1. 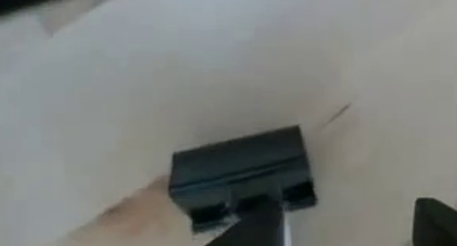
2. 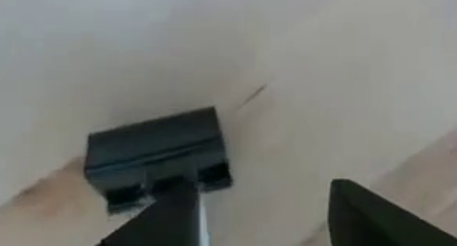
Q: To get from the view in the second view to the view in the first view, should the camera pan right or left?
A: Left.
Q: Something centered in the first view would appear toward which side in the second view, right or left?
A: Left.
